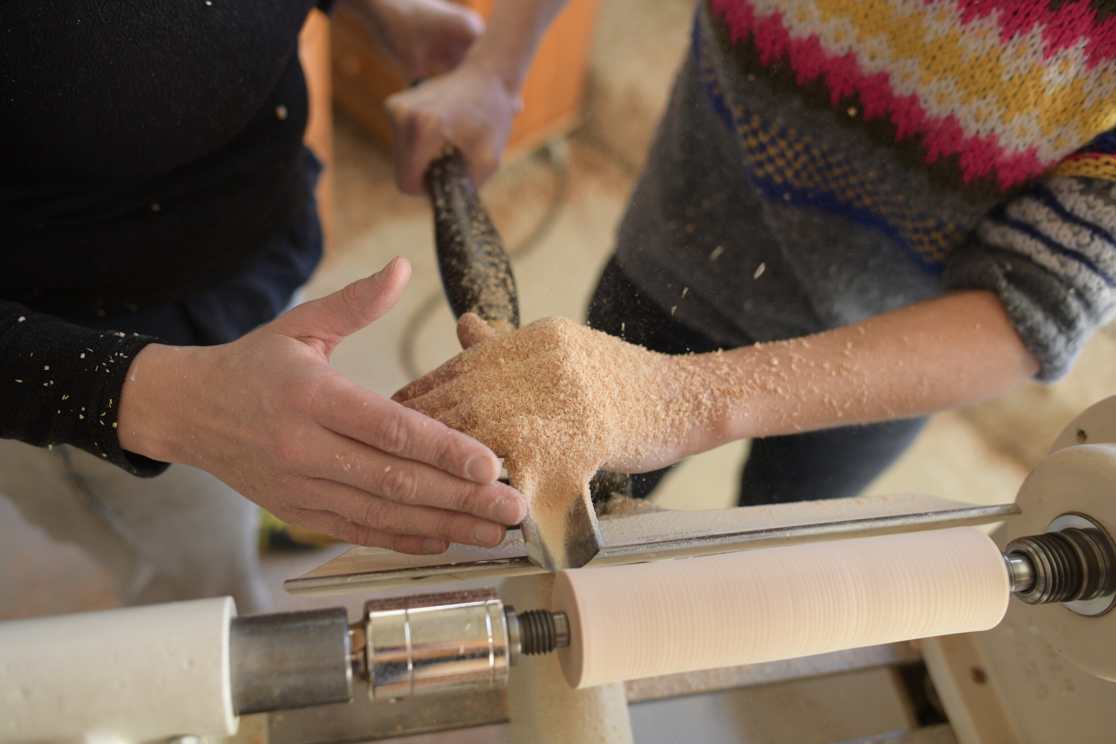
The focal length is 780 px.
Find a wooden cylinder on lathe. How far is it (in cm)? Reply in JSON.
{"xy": [776, 604], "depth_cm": 41.2}
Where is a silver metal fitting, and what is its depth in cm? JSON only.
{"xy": [435, 644], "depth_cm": 37.3}
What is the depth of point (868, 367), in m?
0.565
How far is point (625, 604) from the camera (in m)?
0.397
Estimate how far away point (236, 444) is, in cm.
45.4
